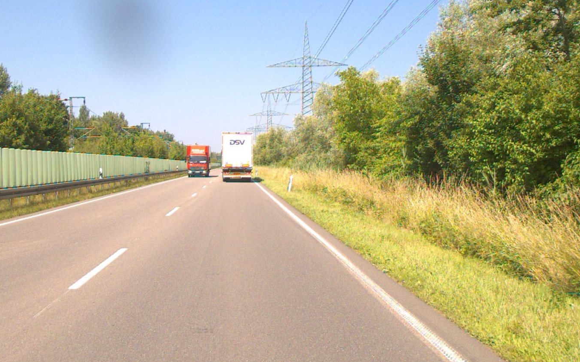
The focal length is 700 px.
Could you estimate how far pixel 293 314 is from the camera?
23.6 ft

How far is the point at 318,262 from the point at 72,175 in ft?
72.8

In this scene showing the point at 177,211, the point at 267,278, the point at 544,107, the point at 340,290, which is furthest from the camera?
the point at 177,211

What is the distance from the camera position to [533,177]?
15665mm

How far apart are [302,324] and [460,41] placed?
864 inches

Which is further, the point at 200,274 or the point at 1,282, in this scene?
the point at 200,274

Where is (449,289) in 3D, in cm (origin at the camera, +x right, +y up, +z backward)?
(190, -124, -848)

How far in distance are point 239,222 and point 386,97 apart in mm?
25929

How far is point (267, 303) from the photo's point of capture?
7.79 metres

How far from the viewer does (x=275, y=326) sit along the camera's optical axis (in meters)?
6.78

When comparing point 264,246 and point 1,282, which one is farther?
point 264,246

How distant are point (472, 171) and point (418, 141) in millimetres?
4283

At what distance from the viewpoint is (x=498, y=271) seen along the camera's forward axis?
1040 centimetres

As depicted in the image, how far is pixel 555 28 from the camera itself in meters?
21.6

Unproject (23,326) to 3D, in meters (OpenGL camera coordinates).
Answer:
(-2.50, -1.31, -6.44)

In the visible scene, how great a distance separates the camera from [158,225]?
17243mm

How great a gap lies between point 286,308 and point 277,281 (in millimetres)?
1790

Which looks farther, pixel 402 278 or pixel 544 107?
pixel 544 107

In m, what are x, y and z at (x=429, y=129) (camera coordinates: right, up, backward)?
(4.96, 1.76, -25.04)

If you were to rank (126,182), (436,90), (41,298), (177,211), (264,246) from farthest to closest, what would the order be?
(126,182), (436,90), (177,211), (264,246), (41,298)

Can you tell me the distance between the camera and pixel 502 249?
1092cm

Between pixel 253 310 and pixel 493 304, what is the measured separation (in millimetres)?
2511

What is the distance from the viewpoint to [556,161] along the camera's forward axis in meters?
16.9
